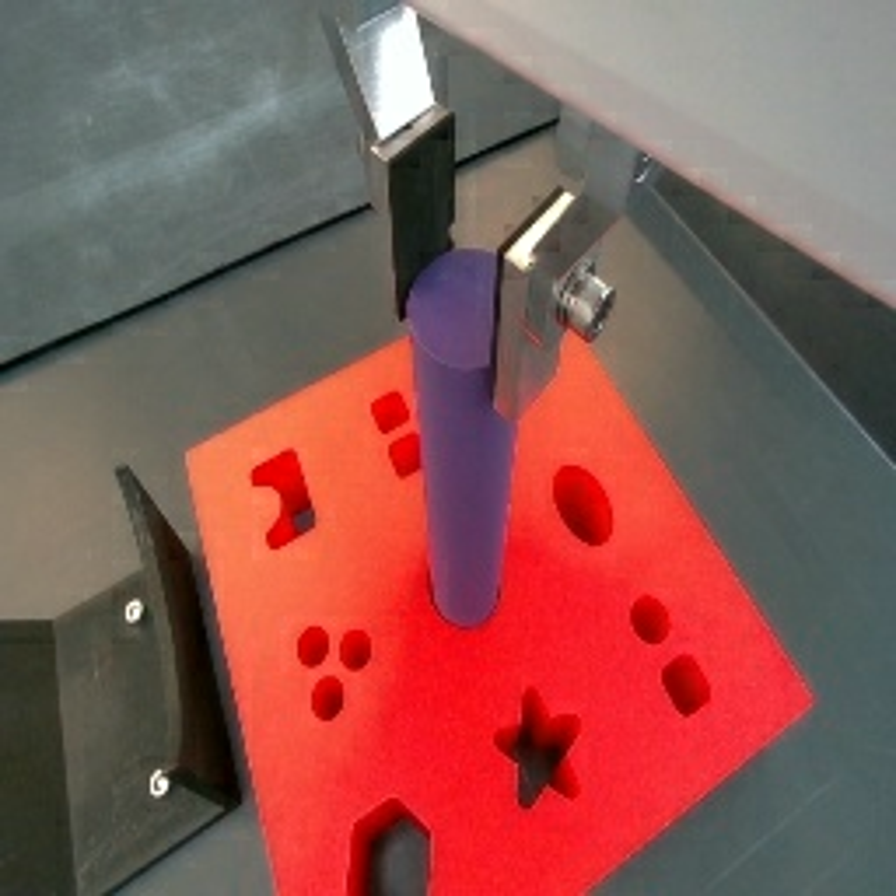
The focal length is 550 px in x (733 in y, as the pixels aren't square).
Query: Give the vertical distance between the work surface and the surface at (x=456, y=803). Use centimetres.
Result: 5.0
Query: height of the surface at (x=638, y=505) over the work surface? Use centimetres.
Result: 4.9
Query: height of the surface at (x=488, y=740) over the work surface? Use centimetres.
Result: 4.9
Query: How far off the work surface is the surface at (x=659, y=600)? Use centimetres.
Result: 5.0
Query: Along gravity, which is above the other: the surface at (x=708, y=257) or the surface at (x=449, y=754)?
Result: surface at (x=449, y=754)
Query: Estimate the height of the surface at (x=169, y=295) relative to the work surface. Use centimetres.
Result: 0.0
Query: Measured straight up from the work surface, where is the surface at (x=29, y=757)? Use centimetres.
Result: 1.7
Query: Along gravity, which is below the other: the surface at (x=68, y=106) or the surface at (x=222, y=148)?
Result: surface at (x=222, y=148)
